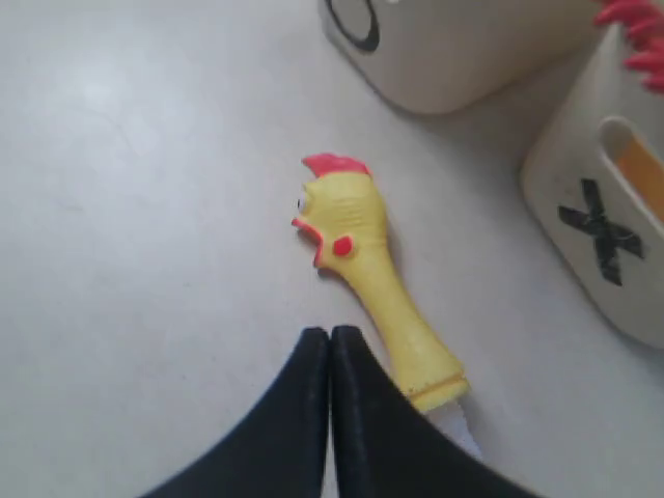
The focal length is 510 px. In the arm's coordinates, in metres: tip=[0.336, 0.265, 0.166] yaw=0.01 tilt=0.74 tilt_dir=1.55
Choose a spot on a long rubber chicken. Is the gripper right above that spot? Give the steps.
Long rubber chicken: pixel (342, 208)
Where the gripper would land: (313, 402)
Offset right in the image ≈ 0.014 m
Offset up in the image ≈ 0.110 m
Image right, in the arm's axes = (cos(yaw), sin(yaw)) = (cos(0.01), sin(0.01)) = (1.000, 0.010)
Image up, in the arm's axes = (-sin(yaw), cos(yaw)) = (-0.010, 1.000)
Move = offset right · image right + offset up · image up = 0.014 · (1.000, 0.010) + 0.110 · (-0.010, 1.000) = (0.013, 0.110) m
Target = tip + move = (0.336, 0.265) + (0.013, 0.110) = (0.349, 0.375) m
Distance to move = √(0.013² + 0.110²) = 0.111 m
Lined up (within 0.02 m)? 0.111 ≥ 0.02, so no
